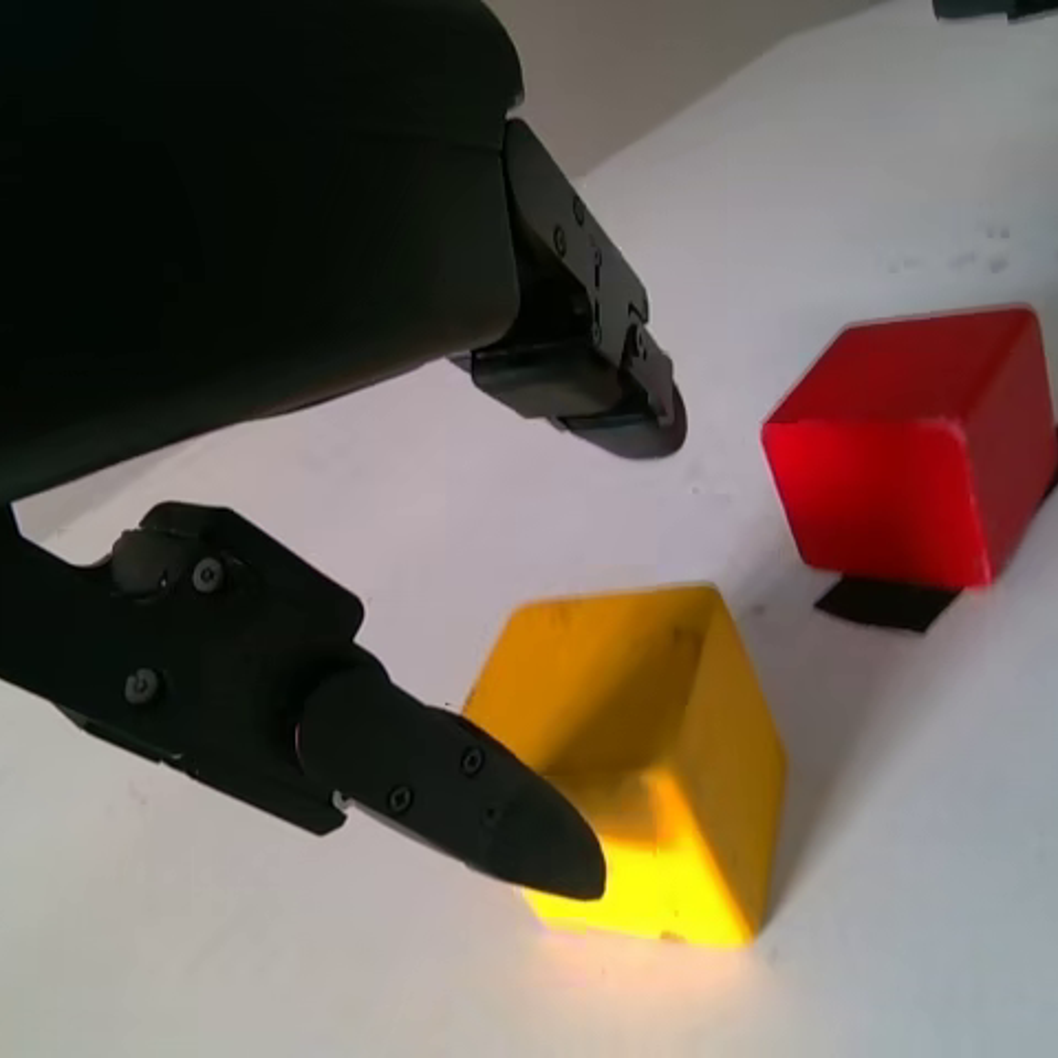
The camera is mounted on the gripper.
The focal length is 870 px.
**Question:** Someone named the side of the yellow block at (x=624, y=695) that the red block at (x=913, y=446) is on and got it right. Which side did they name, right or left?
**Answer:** Right.

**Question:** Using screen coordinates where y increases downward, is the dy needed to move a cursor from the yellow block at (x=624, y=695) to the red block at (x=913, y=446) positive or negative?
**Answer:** Negative.

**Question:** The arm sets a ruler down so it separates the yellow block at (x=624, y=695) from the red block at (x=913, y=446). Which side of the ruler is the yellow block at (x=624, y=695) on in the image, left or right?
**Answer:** Left.

